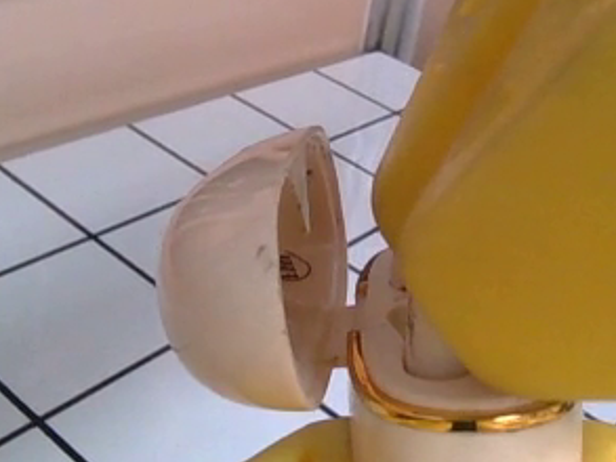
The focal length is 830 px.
As seen in the photo, which lies farther from the camera: the spot at pixel x=51, y=30 or the spot at pixel x=3, y=236?
spot at pixel x=51, y=30
Is the spot at pixel x=495, y=11 at less than 11cm from the camera?
Yes.
Need the farther of the spot at pixel x=558, y=429 and the spot at pixel x=244, y=143 from the camera.
spot at pixel x=244, y=143
Depth of the spot at pixel x=278, y=38 from the viewer? I need it in cm. Digits only.
77.3
Estimate how far from the lens the spot at pixel x=474, y=322 is. I need it in cm. Digits only.
6.0
Straight-line distance, the spot at pixel x=244, y=143 to the spot at pixel x=3, y=236? I need it in cm. Digits only.
19.0
How far apart are the spot at pixel x=51, y=30 and the spot at pixel x=278, y=38 in real space, point to point? I need it in cm. Digits only.
23.4
